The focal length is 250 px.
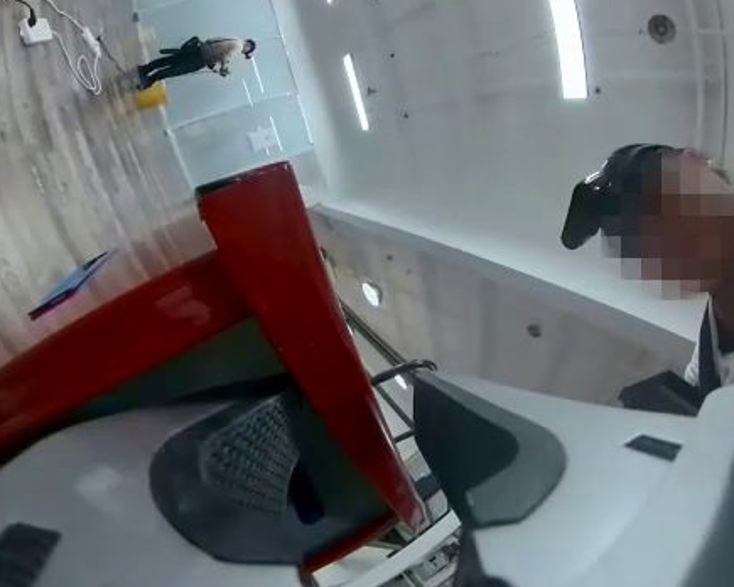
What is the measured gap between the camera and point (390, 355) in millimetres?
1659

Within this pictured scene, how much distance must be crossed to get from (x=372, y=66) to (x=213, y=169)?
333.8 centimetres

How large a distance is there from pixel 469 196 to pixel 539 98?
5.484ft

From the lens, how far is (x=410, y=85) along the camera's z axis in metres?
3.220

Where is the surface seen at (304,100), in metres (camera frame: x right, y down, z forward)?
(-1.152, -3.497, 3.749)

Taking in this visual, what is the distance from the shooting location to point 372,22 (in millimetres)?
2817

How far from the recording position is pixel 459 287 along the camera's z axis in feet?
15.051

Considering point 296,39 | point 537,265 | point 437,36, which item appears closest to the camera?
point 537,265

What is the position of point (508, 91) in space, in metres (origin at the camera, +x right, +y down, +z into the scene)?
(1.761, -2.359, 2.255)

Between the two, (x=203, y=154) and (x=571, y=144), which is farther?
(x=203, y=154)

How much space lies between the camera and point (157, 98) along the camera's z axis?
1531mm

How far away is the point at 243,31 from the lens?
8.459 feet

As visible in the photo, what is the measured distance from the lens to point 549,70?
68.61 inches

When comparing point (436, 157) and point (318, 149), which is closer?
point (436, 157)

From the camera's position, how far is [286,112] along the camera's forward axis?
370.4cm

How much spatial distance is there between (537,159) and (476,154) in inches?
35.00

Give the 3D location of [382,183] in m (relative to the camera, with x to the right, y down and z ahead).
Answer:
(0.322, -2.252, 4.873)

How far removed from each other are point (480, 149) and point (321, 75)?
3273 millimetres

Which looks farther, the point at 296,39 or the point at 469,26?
the point at 296,39

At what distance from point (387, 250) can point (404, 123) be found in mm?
2886

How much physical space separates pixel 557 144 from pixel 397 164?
285.7cm

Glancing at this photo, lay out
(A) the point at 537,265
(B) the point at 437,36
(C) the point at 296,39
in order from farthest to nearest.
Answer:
(C) the point at 296,39 → (B) the point at 437,36 → (A) the point at 537,265

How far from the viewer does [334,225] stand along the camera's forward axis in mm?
7143
